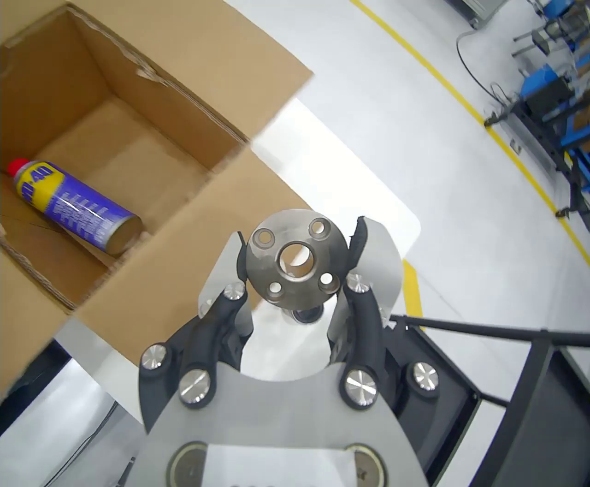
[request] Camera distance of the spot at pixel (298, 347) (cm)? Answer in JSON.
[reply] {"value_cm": 36.7}
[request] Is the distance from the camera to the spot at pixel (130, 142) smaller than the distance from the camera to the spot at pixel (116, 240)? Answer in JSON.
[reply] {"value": false}
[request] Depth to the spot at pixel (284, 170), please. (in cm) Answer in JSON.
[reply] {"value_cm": 41.5}
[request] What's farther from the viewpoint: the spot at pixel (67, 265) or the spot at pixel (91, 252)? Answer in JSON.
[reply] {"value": "spot at pixel (91, 252)"}
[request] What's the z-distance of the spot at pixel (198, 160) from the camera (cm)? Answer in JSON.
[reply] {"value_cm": 37.7}
